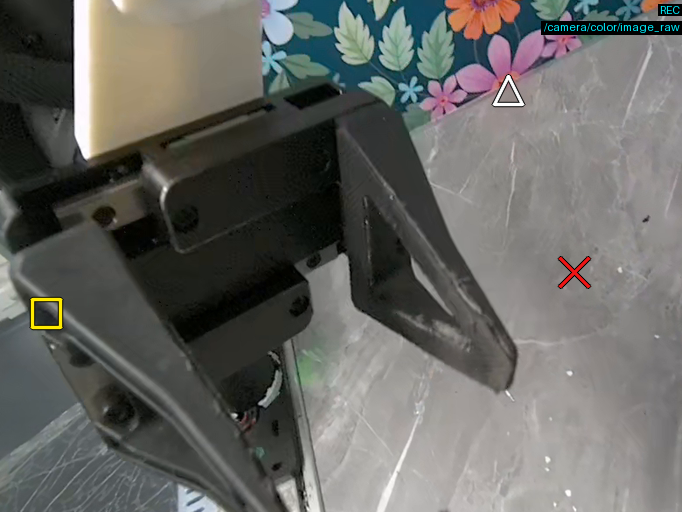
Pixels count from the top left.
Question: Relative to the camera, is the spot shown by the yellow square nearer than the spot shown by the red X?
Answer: yes

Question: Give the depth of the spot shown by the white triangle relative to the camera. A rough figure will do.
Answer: approximately 70 centimeters

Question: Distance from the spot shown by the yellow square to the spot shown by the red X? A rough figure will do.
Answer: approximately 46 centimeters

